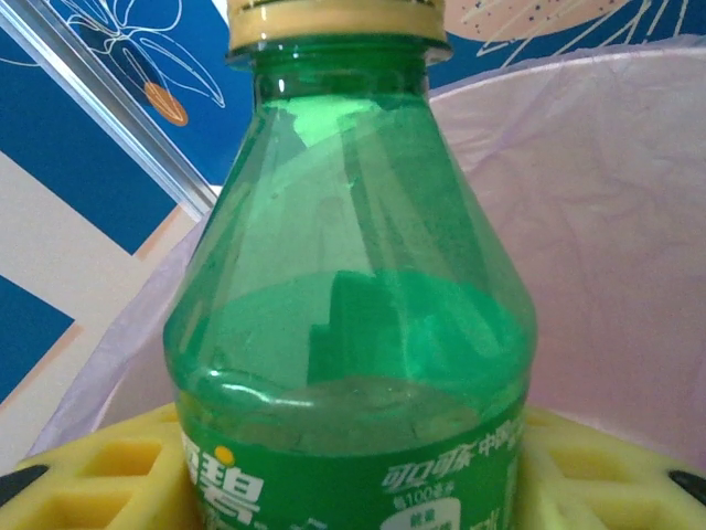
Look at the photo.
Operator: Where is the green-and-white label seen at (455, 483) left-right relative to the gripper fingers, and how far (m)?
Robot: Right: 0.012m
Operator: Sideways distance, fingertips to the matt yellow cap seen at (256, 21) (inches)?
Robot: Left: 0.6in
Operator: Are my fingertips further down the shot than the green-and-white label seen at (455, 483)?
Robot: No
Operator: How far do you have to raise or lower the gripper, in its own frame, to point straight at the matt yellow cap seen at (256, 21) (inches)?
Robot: Up: 3.0in
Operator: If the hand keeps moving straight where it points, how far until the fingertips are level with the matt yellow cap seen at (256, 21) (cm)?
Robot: 0.5cm
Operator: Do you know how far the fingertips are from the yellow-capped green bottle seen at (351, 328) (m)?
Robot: 0.044m
